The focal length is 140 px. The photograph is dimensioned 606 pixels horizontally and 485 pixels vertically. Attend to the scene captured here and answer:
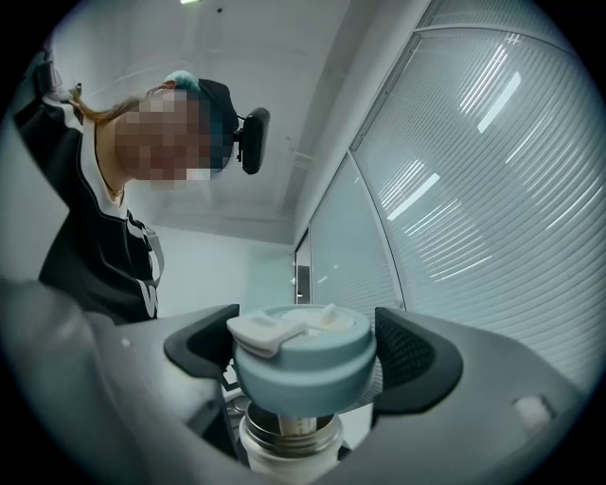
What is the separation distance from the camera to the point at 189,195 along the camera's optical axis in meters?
2.448

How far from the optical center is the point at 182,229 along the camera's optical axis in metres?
2.217

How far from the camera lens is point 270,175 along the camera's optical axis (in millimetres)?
2399

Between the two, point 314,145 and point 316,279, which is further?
point 314,145

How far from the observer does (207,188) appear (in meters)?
2.252

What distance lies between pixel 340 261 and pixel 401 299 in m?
0.568

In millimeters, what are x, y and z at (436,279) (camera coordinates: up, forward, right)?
(-138, 384, 443)

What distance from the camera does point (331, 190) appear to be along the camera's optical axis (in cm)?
135.5

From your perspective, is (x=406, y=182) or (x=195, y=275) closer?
(x=406, y=182)

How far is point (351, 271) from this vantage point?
2.909 ft

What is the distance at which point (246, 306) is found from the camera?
201.8 cm

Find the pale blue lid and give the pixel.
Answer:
[304,359]

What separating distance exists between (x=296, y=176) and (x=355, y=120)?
160.9 centimetres

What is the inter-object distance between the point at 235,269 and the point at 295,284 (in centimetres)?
106.0

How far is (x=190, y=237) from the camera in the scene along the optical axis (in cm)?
221.7

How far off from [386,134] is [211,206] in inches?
123.93

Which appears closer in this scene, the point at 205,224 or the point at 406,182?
the point at 406,182

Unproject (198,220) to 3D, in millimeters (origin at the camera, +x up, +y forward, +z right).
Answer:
(383, 2411, -2116)
